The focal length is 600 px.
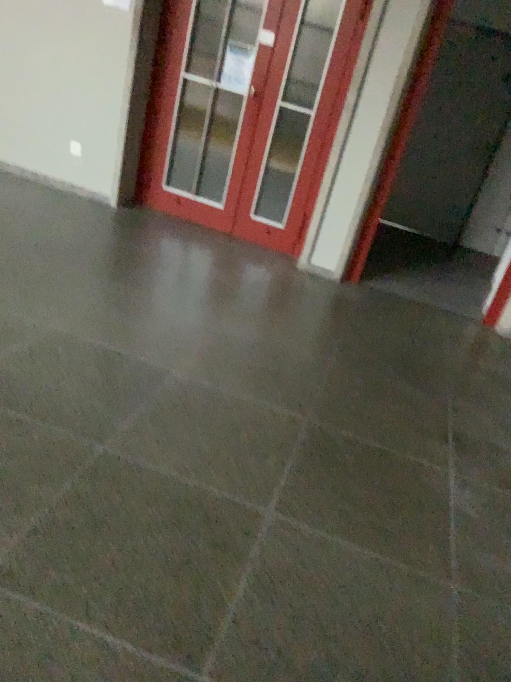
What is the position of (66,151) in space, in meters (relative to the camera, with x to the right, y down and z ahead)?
(-1.52, -1.52, 4.82)

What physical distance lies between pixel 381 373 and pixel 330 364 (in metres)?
0.31

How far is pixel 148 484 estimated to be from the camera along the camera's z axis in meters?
2.17

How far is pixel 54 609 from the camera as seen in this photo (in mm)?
1639

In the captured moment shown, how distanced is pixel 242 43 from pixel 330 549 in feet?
12.3

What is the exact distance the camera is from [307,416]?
9.24ft

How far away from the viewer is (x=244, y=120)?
458cm

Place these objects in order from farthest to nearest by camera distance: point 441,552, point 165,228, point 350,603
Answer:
point 165,228, point 441,552, point 350,603

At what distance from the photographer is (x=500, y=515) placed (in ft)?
8.15

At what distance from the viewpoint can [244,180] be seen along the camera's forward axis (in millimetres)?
4744

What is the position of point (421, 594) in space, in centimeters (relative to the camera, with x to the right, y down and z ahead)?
(55, 85, 200)

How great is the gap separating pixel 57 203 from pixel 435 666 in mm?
4024

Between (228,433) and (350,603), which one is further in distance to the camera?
(228,433)

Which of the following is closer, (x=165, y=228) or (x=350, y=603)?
(x=350, y=603)

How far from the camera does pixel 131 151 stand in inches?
185

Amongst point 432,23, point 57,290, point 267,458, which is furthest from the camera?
point 432,23

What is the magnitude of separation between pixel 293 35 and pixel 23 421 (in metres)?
3.41

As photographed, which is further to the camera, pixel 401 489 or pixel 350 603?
pixel 401 489

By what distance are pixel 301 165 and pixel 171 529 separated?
331cm

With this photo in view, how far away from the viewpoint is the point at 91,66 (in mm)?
4514

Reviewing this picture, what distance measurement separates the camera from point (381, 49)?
12.9 feet

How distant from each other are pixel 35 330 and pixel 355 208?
8.11 ft

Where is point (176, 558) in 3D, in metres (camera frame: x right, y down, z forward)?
(-0.25, 0.68, 1.90)
